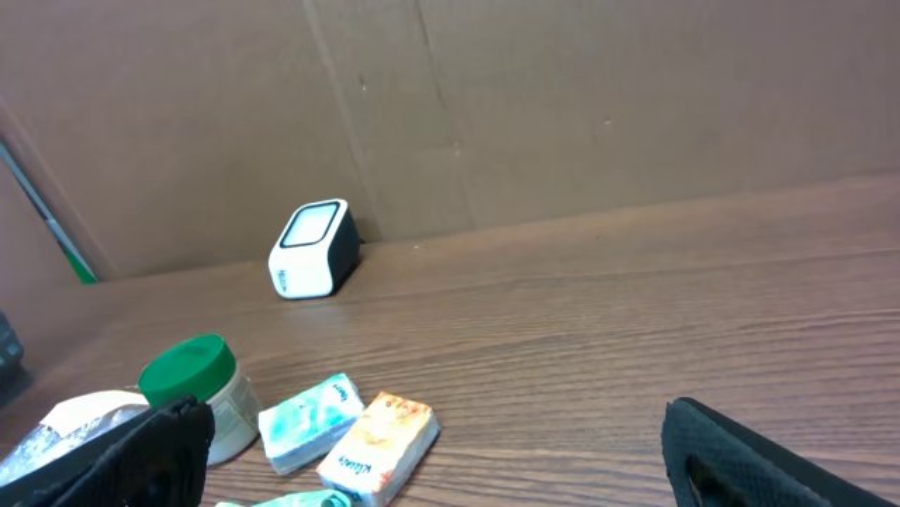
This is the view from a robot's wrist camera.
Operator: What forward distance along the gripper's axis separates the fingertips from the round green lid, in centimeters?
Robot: Around 19.9 centimeters to go.
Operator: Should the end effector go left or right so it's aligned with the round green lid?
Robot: The round green lid? left.
